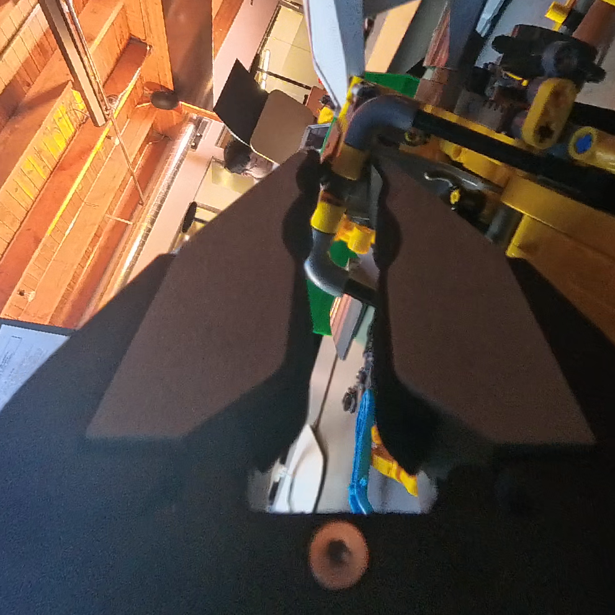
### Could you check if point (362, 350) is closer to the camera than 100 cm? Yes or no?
yes

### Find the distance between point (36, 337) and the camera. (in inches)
25.2 in

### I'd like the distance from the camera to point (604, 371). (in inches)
2.9 in

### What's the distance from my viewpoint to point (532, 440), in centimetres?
6.7 cm

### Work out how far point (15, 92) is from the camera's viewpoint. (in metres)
4.417 m

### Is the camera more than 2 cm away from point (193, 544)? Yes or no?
yes

